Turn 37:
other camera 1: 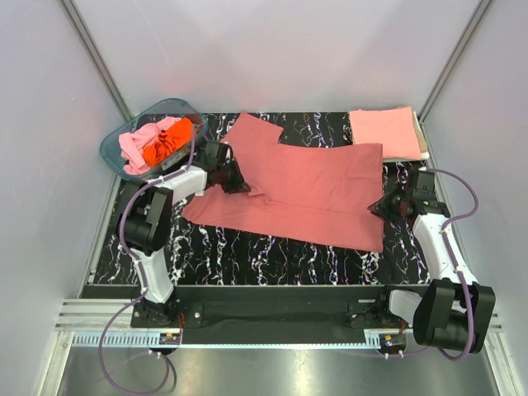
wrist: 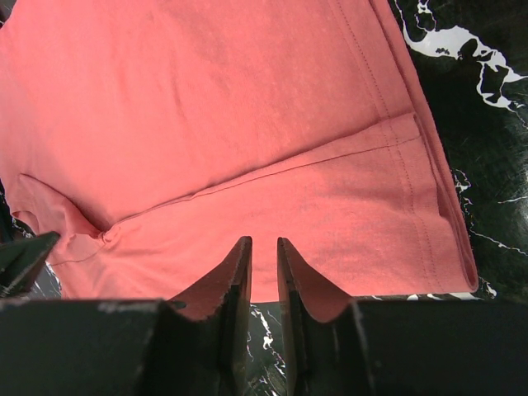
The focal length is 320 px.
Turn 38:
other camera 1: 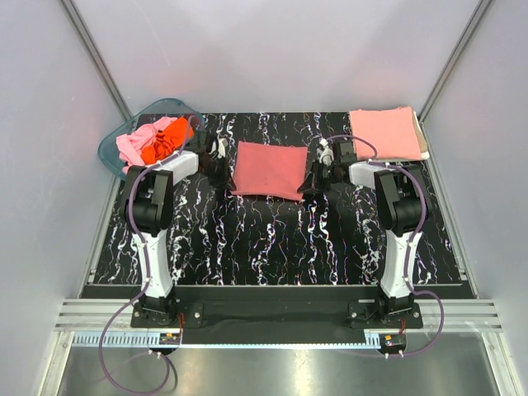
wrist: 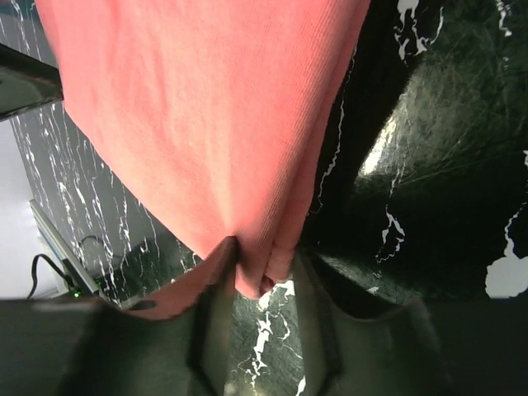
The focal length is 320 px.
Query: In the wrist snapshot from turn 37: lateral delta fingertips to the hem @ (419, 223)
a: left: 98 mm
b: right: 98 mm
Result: b
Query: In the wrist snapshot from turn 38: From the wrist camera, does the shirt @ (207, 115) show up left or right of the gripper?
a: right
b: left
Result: b
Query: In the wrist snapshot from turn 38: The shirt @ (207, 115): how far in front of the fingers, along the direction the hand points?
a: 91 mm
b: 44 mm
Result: b
